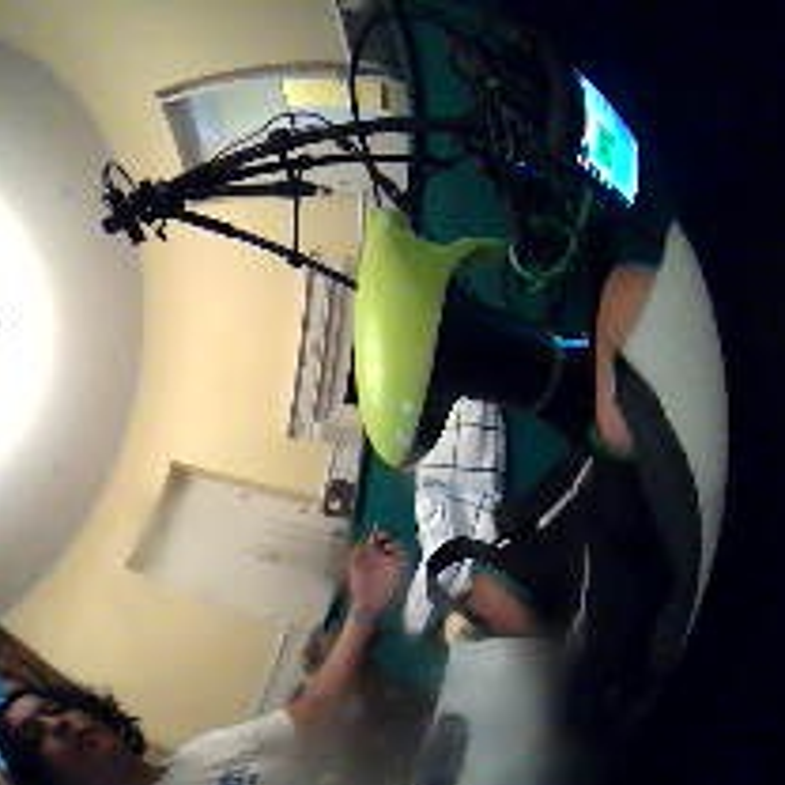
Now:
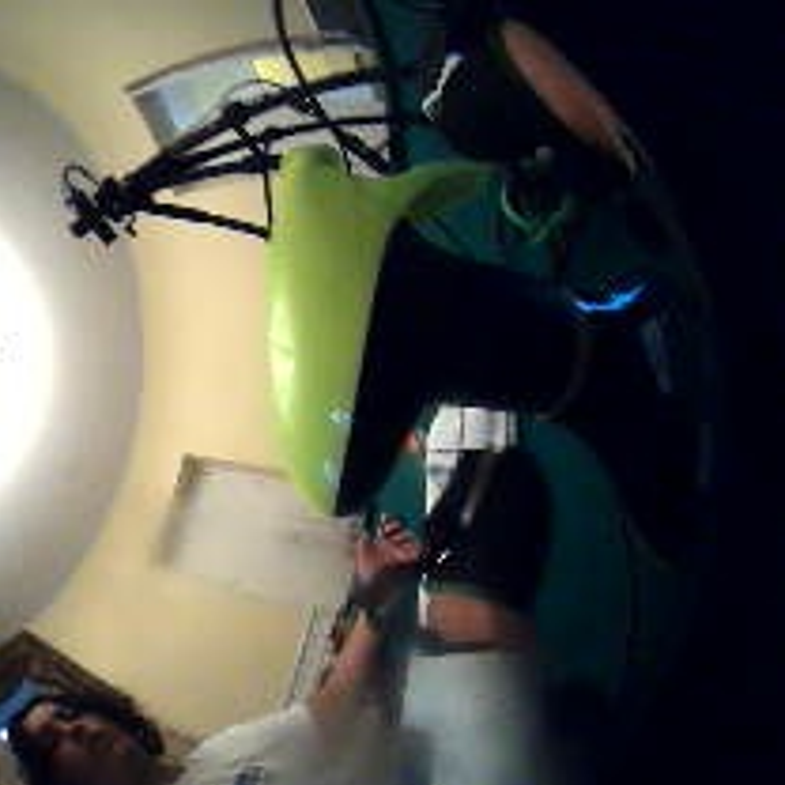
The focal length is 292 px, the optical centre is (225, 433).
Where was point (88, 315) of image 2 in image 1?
[92, 311]
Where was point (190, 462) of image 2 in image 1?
[175, 468]
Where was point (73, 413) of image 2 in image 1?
[66, 407]
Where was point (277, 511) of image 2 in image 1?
[257, 525]
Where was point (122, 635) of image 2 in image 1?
[93, 636]
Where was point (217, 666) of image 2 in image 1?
[187, 674]
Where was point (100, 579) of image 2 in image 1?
[75, 577]
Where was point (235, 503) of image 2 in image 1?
[216, 514]
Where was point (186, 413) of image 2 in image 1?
[178, 419]
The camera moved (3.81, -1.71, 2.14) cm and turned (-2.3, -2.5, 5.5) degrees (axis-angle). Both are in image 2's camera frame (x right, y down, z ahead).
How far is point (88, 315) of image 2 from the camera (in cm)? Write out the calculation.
In image 1: (92, 311)
Lens distortion: too large to triangulate
Depth: about 336.4 cm
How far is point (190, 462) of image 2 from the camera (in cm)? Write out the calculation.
In image 1: (175, 468)
Lens distortion: small
Without the rotation = (175, 468) rotated by (2.3, 2.5, -5.5) degrees = (191, 460)
Shift in y = 460 - 462 = -2 px, too small to triangulate
Depth: about 420.4 cm
